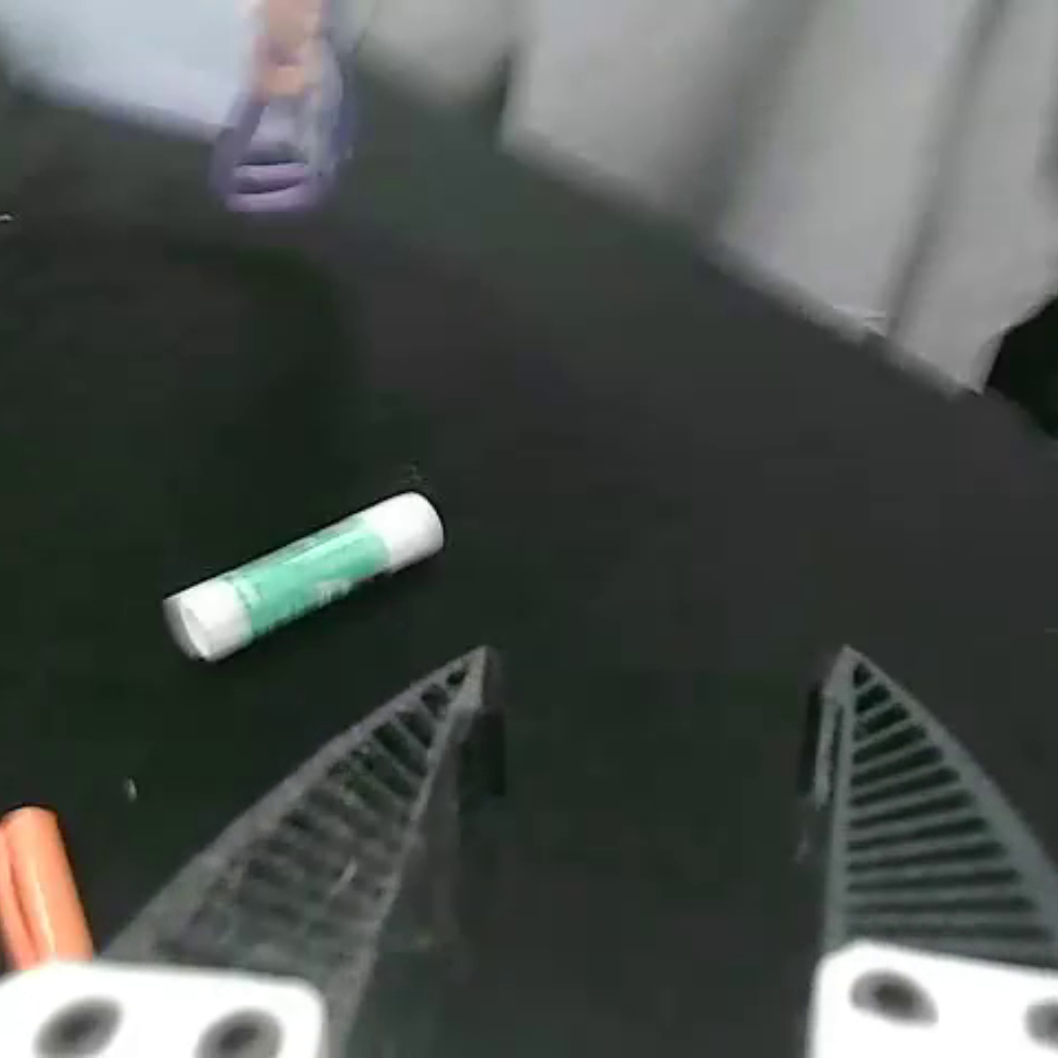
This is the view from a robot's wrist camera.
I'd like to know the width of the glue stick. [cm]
2.0 cm, roughly.
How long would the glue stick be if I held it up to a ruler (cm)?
It comes to about 8.6 cm.
